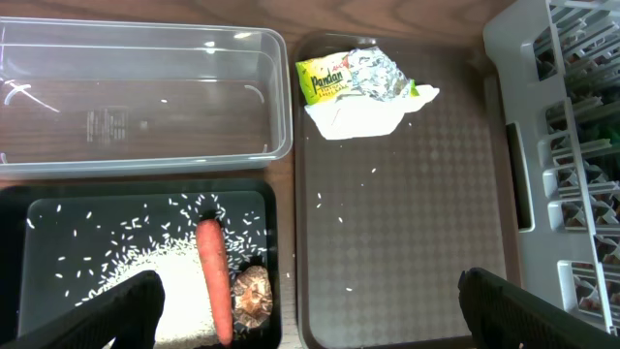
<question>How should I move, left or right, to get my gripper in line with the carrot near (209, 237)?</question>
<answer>left</answer>
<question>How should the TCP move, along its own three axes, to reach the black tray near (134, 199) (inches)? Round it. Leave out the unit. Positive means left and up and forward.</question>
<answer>[8, -4, 9]</answer>
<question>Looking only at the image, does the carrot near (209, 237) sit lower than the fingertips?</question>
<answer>no</answer>
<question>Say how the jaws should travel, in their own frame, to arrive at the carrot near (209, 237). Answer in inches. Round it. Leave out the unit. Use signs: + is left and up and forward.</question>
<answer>[4, -5, 8]</answer>
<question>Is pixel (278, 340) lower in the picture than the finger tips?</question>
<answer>yes</answer>
